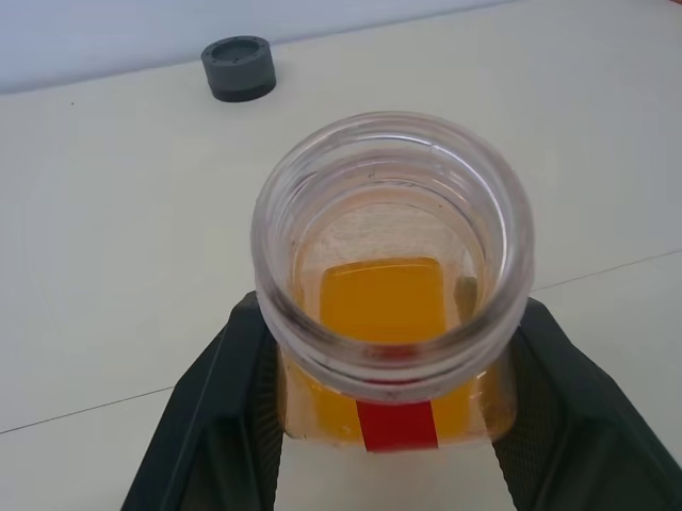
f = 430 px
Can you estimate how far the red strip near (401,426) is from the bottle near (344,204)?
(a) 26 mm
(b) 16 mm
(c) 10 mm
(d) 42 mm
(d)

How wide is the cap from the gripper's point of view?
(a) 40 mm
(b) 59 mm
(b)

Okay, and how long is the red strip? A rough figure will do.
12 mm.

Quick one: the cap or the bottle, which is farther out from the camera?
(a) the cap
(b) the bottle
(a)

